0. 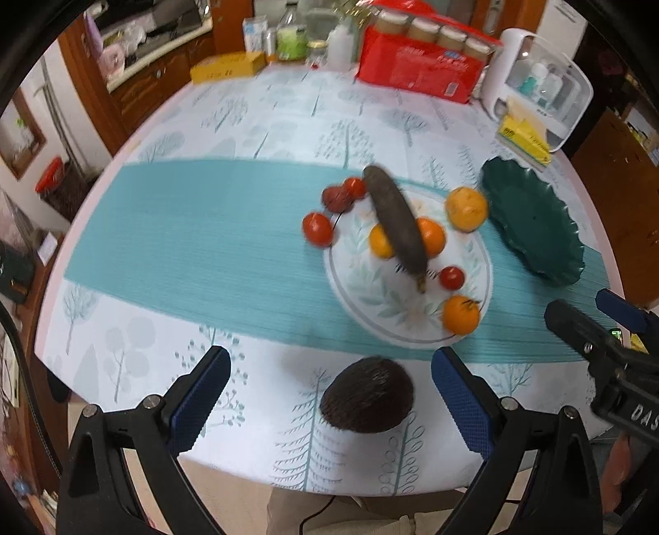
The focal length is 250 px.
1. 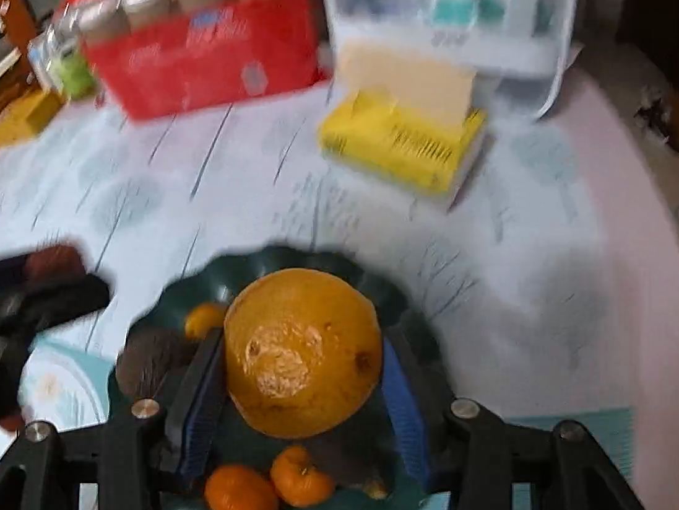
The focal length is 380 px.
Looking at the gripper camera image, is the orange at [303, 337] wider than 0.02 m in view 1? Yes.
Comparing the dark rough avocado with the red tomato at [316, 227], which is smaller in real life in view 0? The red tomato.
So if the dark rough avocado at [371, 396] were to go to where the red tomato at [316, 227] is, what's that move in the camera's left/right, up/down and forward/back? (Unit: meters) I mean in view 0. Left by 0.040 m, up by 0.128 m, forward by 0.080 m.
